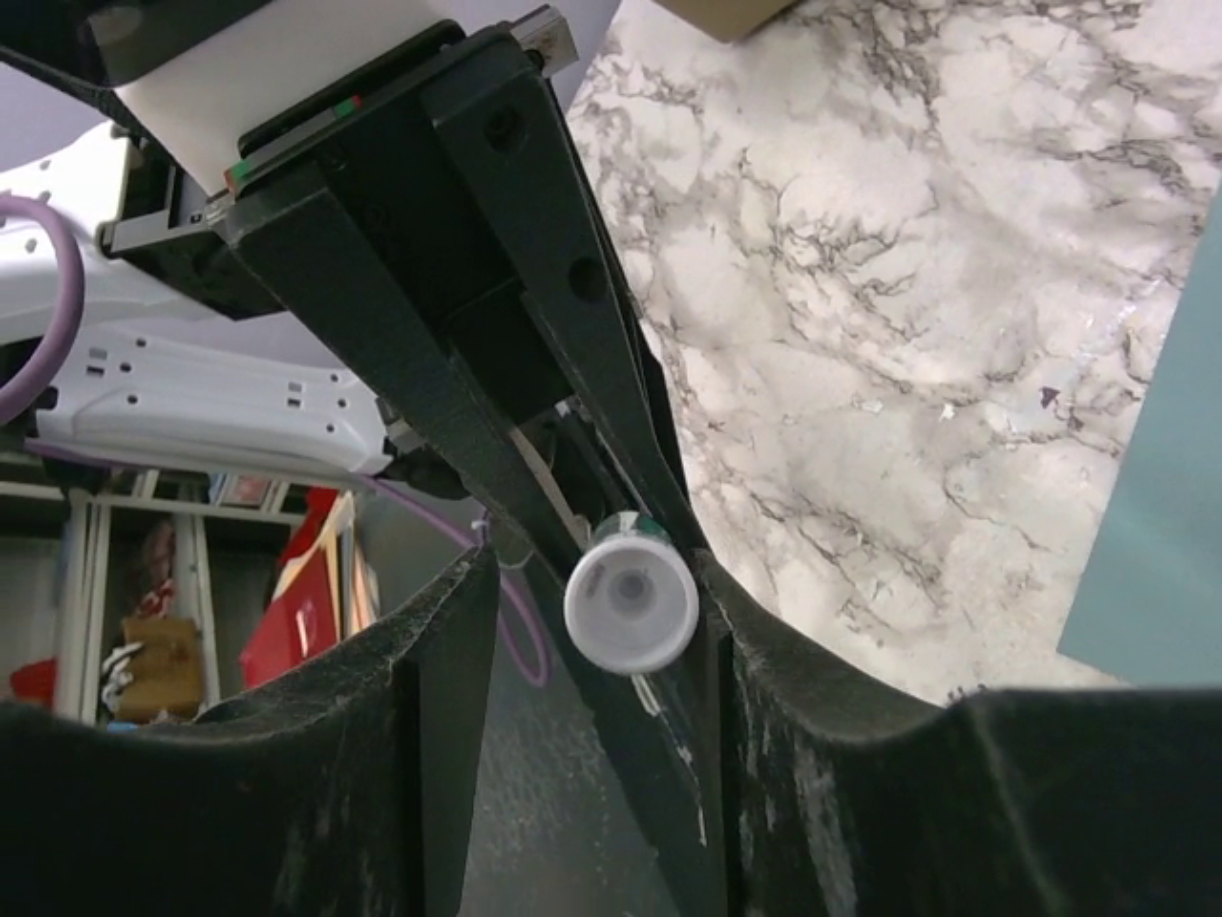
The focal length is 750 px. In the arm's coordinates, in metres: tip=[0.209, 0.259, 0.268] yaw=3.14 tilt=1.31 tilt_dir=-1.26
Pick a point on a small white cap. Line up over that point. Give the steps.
Small white cap: pixel (631, 593)
Going straight down, the gripper lands at: (1071, 620)
Error right in the image ≈ 0.022 m (measured parallel to the ground, though from here the point appears left of the landing spot)
Error up in the image ≈ -0.009 m (measured parallel to the ground, though from here the point appears above the landing spot)
Image right, in the arm's axes = (cos(yaw), sin(yaw)) = (cos(3.14), sin(3.14)) = (-1.000, 0.002)
Image up, in the arm's axes = (-sin(yaw), cos(yaw)) = (-0.002, -1.000)
Move = error right × image right + error up × image up = 0.022 × (-1.000, 0.002) + (-0.009) × (-0.002, -1.000) = (-0.022, 0.009) m
Target = tip + move = (0.209, 0.259) + (-0.022, 0.009) = (0.187, 0.268) m
Distance to move = √((-0.022)² + 0.009²) = 0.024 m
Already lined up (within 0.02 m)? 0.024 ≥ 0.02, so no
